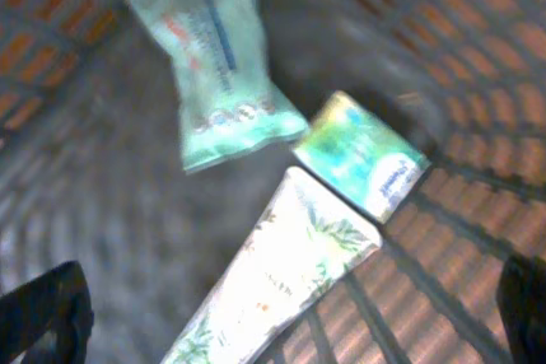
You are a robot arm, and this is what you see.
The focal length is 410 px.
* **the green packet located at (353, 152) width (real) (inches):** 2
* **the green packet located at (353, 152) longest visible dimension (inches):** 3
